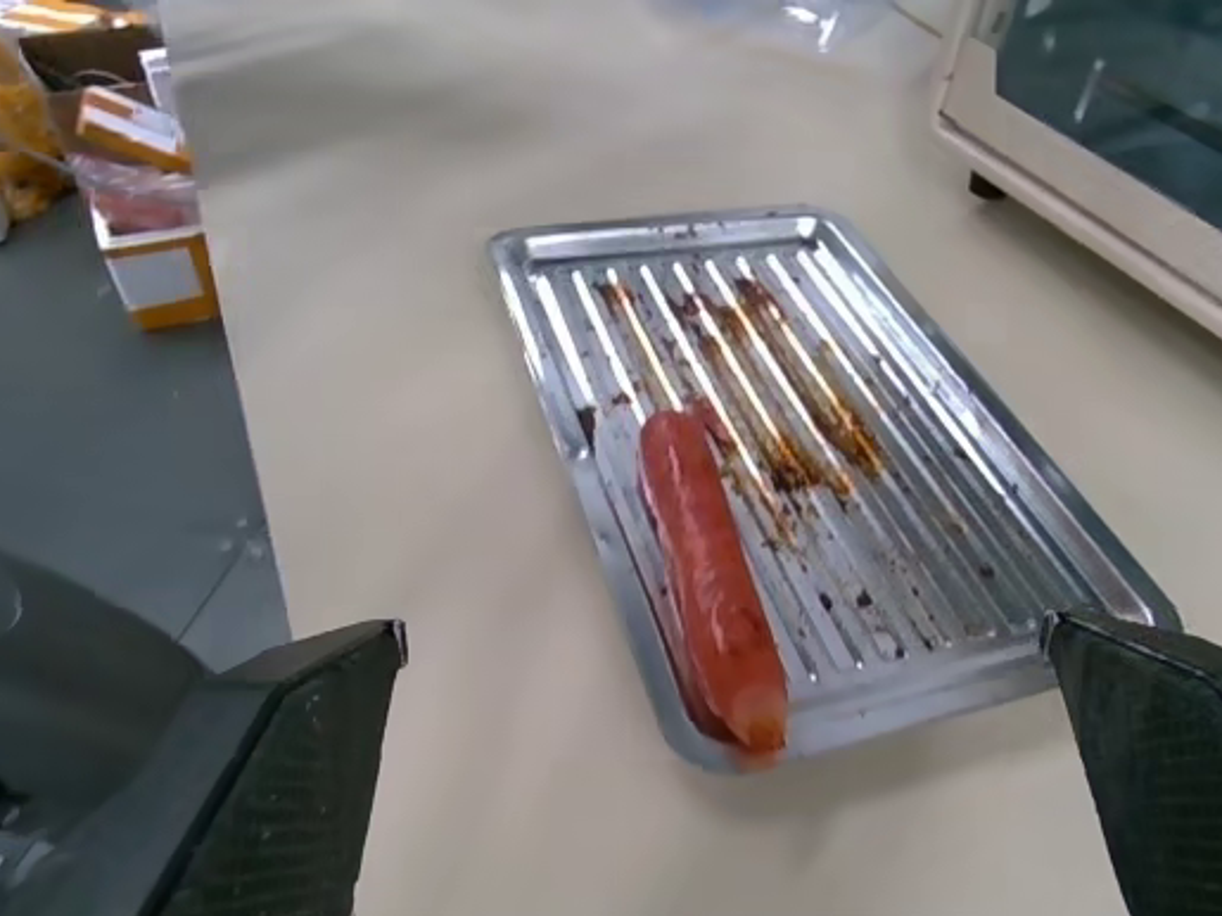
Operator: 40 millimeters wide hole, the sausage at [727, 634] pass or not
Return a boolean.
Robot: True
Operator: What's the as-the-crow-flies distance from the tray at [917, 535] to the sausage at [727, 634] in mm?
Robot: 79 millimeters
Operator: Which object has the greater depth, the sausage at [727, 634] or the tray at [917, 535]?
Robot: The tray
